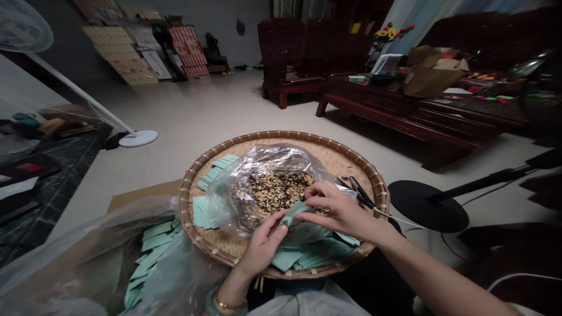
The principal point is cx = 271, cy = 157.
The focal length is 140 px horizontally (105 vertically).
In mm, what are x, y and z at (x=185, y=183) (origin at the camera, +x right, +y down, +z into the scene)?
(-304, 121, 486)

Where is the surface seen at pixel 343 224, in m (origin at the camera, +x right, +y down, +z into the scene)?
(0.104, 0.126, 0.196)

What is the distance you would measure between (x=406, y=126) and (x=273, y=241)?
1.54m

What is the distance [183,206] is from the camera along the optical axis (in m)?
0.41

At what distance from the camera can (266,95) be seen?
7.672ft

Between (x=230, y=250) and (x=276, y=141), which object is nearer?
(x=230, y=250)

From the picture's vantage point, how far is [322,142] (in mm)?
663

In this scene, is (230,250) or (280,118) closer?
(230,250)

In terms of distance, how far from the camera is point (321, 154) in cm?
65.4

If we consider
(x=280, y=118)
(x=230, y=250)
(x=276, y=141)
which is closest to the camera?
(x=230, y=250)

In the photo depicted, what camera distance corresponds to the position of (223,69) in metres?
3.99

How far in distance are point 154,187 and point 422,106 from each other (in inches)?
70.71

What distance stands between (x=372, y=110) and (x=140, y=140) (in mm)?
2381

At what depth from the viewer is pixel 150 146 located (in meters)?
1.50

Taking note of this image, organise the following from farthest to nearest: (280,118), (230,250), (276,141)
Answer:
(280,118), (276,141), (230,250)

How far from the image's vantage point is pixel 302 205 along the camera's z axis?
23.4 cm

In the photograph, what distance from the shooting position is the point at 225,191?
0.35 m

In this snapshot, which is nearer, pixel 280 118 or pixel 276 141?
pixel 276 141

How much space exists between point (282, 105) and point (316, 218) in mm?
2064

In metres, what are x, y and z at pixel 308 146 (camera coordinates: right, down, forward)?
(0.190, -0.074, 0.694)

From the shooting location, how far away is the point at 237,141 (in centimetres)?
70.0

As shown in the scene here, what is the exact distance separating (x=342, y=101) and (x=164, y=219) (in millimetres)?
1825

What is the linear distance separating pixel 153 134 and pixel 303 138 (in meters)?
1.76
